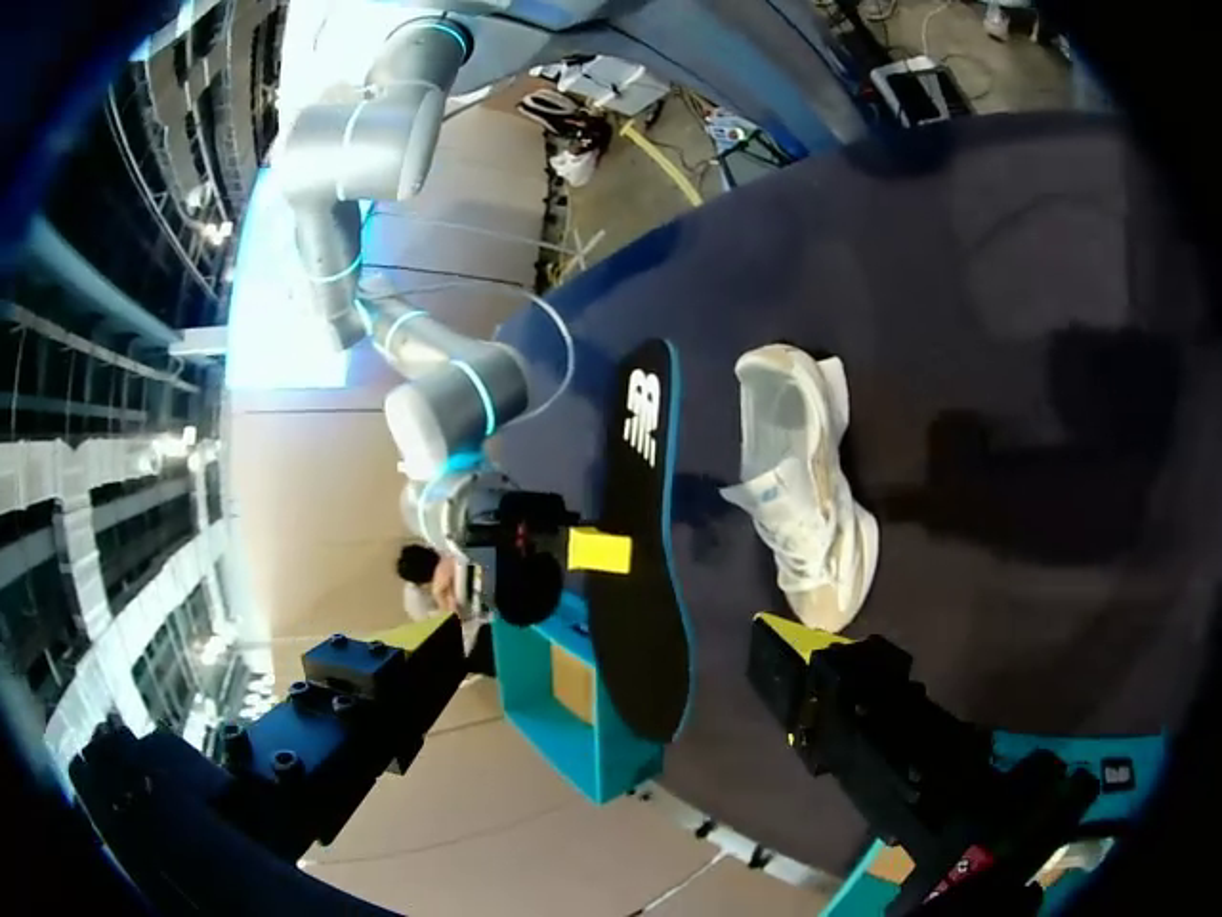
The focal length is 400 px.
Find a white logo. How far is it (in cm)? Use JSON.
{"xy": [642, 386], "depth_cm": 24.2}
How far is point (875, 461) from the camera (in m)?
0.339
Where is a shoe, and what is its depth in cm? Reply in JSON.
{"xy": [795, 495], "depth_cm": 28.8}
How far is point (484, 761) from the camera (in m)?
1.786
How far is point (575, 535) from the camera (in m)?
0.250
